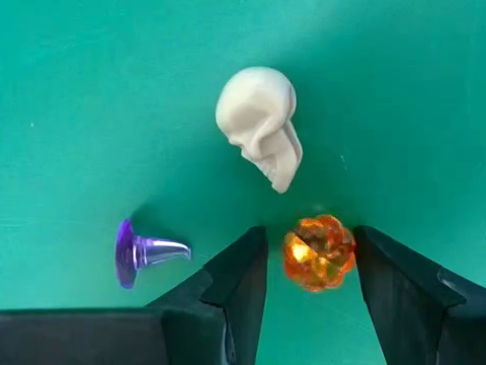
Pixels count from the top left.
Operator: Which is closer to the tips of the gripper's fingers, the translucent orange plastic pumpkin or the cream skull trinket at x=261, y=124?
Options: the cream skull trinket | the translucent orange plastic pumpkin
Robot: the translucent orange plastic pumpkin
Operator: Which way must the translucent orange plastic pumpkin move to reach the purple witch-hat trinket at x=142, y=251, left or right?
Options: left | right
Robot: left
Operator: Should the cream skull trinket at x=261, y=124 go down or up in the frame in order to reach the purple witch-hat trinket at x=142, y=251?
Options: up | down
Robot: down
